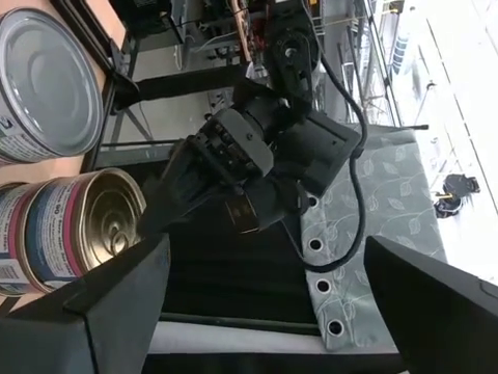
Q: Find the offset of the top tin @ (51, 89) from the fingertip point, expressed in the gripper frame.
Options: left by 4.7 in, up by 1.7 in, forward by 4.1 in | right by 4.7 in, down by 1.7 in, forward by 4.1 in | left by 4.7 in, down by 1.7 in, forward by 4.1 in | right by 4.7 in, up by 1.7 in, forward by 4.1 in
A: left by 4.7 in, up by 1.7 in, forward by 4.1 in
